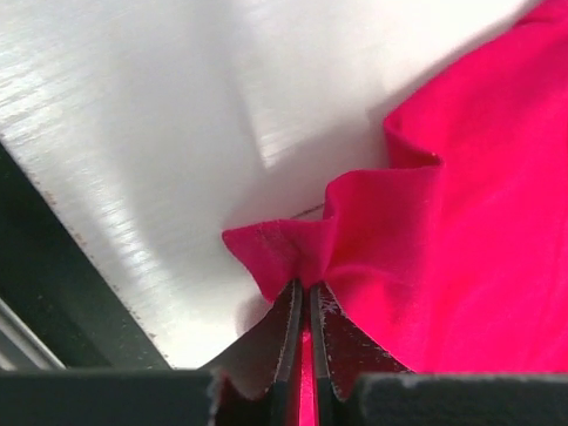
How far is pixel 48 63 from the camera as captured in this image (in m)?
0.112

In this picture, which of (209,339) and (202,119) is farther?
(209,339)

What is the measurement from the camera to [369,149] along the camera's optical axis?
144 millimetres

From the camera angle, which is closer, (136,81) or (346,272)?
(136,81)

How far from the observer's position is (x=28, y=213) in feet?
0.421

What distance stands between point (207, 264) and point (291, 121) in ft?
0.172

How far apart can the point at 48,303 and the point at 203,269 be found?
0.158 feet

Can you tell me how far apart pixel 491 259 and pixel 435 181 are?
0.179 ft

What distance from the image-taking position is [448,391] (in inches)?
1.20

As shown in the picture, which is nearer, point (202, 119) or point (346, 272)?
point (202, 119)

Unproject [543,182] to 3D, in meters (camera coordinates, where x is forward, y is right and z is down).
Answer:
(0.169, 0.099, -0.012)

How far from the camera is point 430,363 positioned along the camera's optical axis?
0.190 m

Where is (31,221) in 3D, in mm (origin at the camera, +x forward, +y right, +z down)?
(130, -70, 2)

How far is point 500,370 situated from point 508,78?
0.444 feet

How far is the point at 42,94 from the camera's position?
114mm

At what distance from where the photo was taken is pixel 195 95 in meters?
0.124

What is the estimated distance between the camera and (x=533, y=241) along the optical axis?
0.180 m
